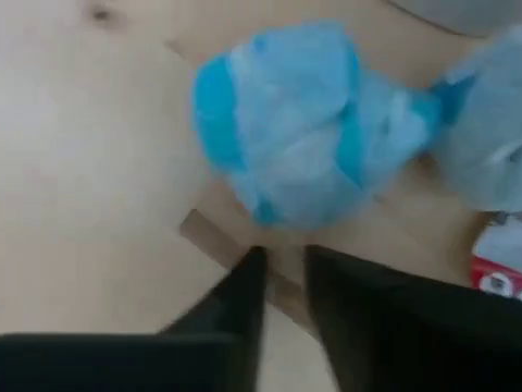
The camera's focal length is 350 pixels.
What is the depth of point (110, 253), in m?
0.108
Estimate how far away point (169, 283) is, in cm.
10.8
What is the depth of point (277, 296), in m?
0.107
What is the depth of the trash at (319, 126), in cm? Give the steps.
Real size ~ 4.2 cm
Edge pixels: (251, 39), (372, 193)
Apparent size = sqrt((372 - 251)**2 + (193 - 39)**2) = 196 px
Depth = focal length * real size / apparent size = 350 * 4.2 / 196 = 7.5 cm
